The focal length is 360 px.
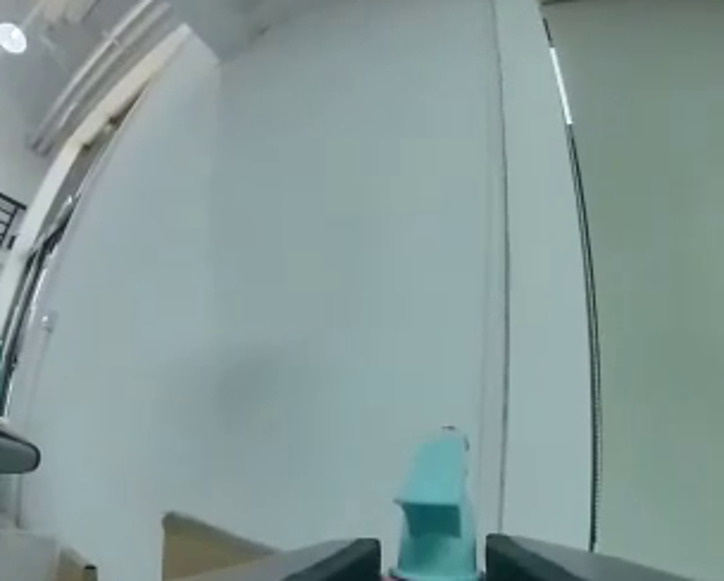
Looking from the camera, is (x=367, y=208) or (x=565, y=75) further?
(x=565, y=75)

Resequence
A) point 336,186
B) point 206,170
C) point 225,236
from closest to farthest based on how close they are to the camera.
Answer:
point 336,186, point 225,236, point 206,170

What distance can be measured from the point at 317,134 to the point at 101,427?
95.3 centimetres

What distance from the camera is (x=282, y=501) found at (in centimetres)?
48.3

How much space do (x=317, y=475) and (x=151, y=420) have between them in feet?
1.620

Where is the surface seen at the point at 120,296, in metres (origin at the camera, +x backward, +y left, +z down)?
(-1.091, 0.774, -0.004)

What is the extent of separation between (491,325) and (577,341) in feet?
0.380

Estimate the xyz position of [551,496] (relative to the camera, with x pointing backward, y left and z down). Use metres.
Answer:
(-0.293, -0.190, 0.208)

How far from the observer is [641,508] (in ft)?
1.162

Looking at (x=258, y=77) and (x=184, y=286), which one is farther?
(x=258, y=77)

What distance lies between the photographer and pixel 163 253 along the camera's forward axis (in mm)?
1015

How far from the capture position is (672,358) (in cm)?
42.1

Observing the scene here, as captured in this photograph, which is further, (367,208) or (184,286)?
(184,286)

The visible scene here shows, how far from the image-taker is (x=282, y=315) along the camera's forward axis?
64.3 cm

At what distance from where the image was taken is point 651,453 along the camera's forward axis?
1.250 feet

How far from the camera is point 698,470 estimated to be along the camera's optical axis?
1.092 ft

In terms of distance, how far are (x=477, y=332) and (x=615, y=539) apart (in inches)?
14.82

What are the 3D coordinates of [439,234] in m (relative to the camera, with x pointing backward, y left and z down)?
(-0.550, -0.117, -0.089)

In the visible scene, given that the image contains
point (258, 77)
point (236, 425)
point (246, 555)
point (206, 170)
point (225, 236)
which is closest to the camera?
point (246, 555)

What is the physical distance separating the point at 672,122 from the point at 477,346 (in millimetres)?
694

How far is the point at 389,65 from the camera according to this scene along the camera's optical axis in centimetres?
85.4

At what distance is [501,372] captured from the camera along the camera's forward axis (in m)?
0.398

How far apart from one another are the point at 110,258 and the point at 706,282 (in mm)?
1743
